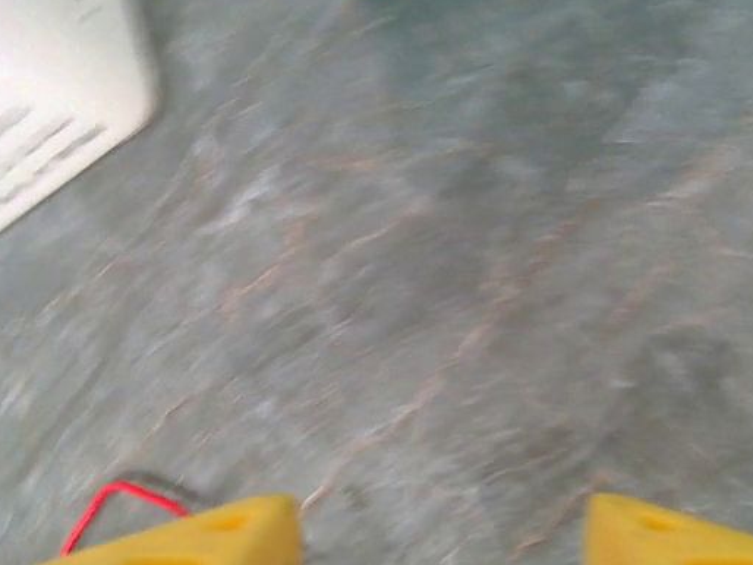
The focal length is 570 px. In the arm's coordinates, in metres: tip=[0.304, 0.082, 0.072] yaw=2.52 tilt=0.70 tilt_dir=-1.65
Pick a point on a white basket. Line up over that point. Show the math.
White basket: pixel (59, 65)
Going straight down, the gripper lands at: (534, 468)
Offset right in the picture ≈ -0.121 m
Offset up in the picture ≈ 0.111 m
Picture right, in the arm's axes = (cos(yaw), sin(yaw)) = (cos(2.52), sin(2.52)) = (-0.813, 0.582)
Picture up, in the arm's axes = (-sin(yaw), cos(yaw)) = (-0.582, -0.813)
Move = offset right × picture right + offset up × picture up = -0.121 × (-0.813, 0.582) + 0.111 × (-0.582, -0.813) = (0.034, -0.161) m
Target = tip + move = (0.304, 0.082) + (0.034, -0.161) = (0.338, -0.079) m
Length of the move = √(0.034² + (-0.161)²) = 0.165 m
Lined up to begin with (within 0.02 m)? 0.165 ≥ 0.02, so no
